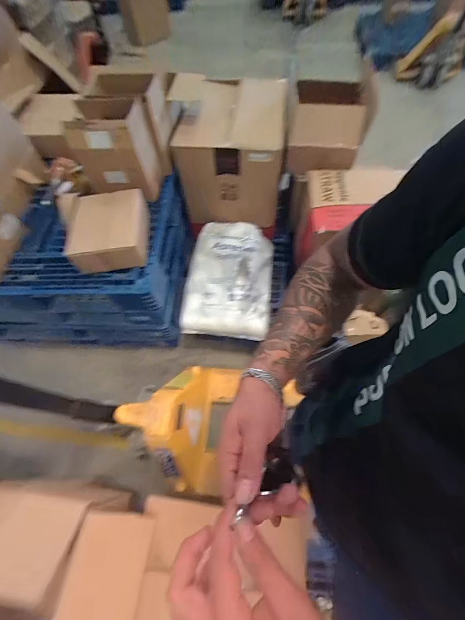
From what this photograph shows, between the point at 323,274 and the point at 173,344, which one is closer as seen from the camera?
the point at 323,274

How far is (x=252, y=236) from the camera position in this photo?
1370 millimetres

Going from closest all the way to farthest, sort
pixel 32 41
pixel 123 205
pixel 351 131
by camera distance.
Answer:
1. pixel 123 205
2. pixel 351 131
3. pixel 32 41

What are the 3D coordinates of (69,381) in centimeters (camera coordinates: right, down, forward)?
(-81.1, 35.4, 136.6)

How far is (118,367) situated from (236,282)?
0.778m

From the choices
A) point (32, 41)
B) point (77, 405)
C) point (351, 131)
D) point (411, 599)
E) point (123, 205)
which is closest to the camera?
point (411, 599)

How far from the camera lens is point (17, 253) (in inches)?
41.95

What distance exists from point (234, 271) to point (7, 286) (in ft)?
2.909

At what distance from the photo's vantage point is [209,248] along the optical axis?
1361 mm

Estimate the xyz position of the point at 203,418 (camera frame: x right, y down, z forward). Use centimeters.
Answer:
(-13.3, 48.8, 123.7)

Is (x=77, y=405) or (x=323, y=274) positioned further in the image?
(x=77, y=405)

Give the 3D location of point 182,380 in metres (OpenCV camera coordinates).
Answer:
(-0.222, 0.312, 1.211)

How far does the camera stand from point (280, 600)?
0.653 ft

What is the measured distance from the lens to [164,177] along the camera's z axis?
1.182 m

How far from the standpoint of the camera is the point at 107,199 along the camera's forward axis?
1.029 meters

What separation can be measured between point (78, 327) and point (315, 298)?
1.246 m

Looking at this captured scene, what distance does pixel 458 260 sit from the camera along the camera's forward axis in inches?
7.12

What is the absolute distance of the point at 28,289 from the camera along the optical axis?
3.290 ft

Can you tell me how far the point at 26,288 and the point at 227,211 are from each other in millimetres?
948

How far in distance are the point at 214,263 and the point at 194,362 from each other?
1.825ft

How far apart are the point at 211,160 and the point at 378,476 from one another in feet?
4.067

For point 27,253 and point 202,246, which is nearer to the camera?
point 27,253

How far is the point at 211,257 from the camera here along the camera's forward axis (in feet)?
4.288
